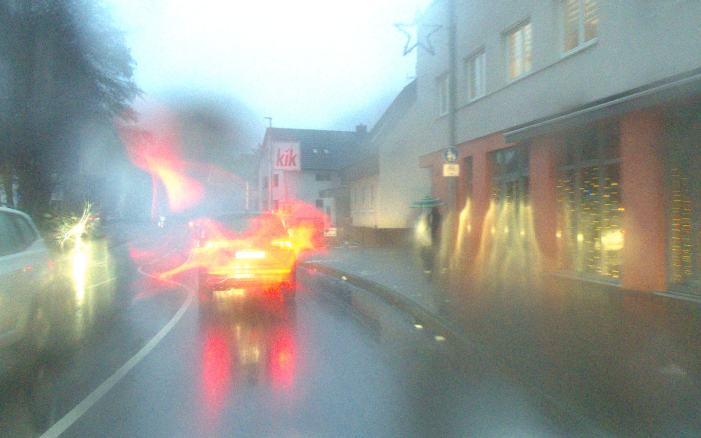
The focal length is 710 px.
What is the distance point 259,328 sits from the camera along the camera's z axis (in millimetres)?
12455

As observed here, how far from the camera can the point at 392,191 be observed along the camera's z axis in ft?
115

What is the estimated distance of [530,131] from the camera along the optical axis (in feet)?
52.1

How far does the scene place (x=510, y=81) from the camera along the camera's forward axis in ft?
58.6

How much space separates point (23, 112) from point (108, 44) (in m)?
9.54

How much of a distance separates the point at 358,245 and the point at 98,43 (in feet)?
61.0

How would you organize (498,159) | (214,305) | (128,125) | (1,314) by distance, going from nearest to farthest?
1. (1,314)
2. (214,305)
3. (498,159)
4. (128,125)

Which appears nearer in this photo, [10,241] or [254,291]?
[10,241]

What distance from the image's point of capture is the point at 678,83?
10506 mm

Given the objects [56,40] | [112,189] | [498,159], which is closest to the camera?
[498,159]

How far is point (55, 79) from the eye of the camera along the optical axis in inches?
1325

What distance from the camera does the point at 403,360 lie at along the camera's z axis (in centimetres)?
3479

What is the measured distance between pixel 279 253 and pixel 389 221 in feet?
73.7

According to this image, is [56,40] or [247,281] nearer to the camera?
[247,281]

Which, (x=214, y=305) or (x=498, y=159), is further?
(x=498, y=159)

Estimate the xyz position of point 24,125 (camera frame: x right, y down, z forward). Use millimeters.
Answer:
(-14710, -4024, 32245)

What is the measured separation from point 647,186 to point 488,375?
644cm

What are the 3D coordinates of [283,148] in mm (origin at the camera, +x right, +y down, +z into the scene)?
(-4823, -4832, 51273)

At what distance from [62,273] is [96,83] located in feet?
111

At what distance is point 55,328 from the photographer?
806cm

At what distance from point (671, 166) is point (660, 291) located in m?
1.92

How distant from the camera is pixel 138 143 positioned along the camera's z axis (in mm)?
42891

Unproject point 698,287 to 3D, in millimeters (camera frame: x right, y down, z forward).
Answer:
(5261, 981, 10787)
